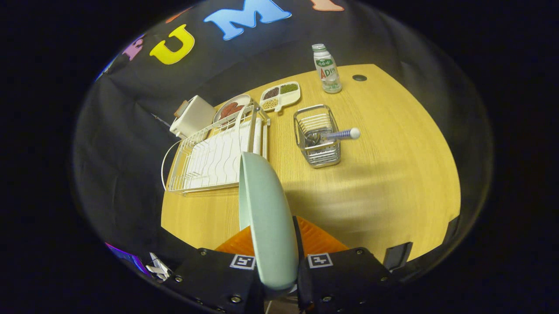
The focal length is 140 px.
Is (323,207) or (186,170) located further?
(186,170)

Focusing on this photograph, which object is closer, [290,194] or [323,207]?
[323,207]

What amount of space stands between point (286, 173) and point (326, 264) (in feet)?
0.90

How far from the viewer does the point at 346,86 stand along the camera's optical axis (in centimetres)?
38.9

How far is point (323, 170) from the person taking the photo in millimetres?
292

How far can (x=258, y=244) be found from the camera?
6.6 centimetres

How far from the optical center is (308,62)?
53.1cm

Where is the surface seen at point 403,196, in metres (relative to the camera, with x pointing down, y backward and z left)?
(0.074, -0.194, -0.227)

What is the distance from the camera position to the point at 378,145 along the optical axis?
26.5cm

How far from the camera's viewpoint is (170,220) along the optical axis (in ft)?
1.41

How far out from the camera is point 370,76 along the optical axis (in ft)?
1.21

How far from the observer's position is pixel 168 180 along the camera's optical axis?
595 millimetres

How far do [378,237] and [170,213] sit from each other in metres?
0.73

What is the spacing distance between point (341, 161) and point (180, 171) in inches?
25.51

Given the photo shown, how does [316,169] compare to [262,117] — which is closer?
[316,169]

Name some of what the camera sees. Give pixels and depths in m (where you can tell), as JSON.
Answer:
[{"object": "small dark round cap", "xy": [359, 77], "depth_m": 0.387}, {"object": "white box", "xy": [192, 115], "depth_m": 0.475}, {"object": "spoon", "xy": [343, 133]}, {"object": "bottle", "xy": [326, 69], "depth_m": 0.299}, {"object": "wire basket", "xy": [315, 132]}, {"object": "red-patterned dish", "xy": [232, 109], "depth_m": 0.548}]

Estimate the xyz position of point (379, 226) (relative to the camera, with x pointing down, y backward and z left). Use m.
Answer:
(0.130, -0.190, -0.171)

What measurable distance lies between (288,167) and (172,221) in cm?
57.1
